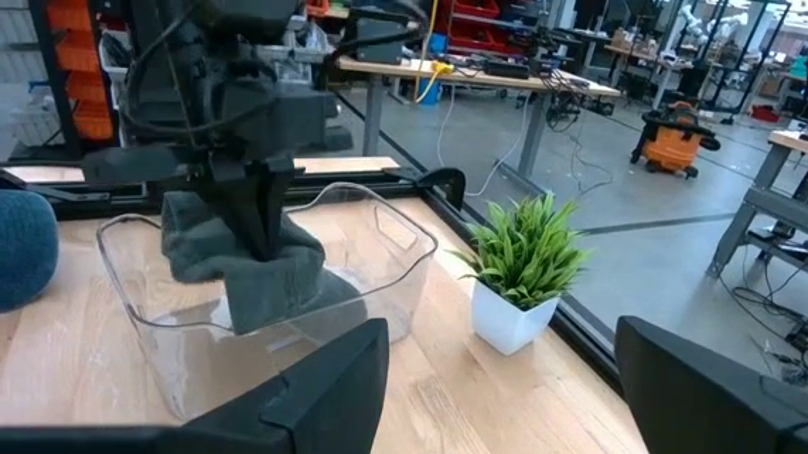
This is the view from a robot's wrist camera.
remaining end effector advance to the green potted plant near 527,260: 30.1 cm
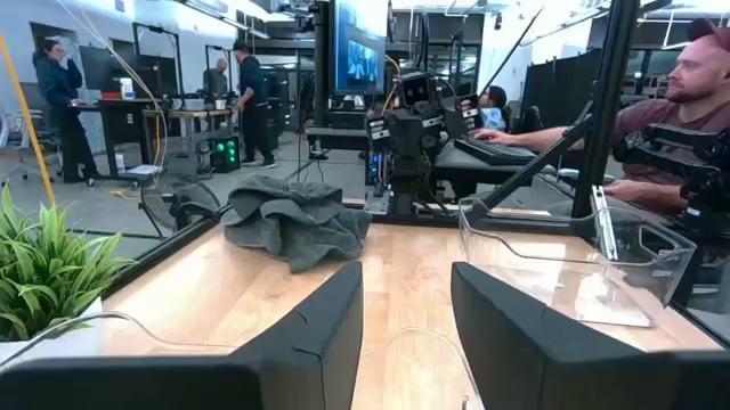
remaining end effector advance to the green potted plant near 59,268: 14.7 cm
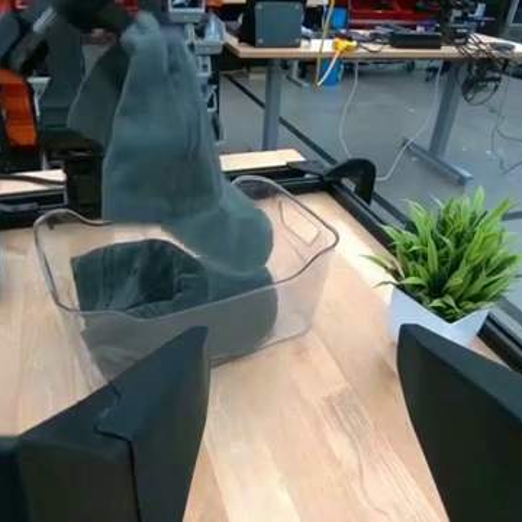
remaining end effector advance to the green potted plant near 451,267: 26.6 cm
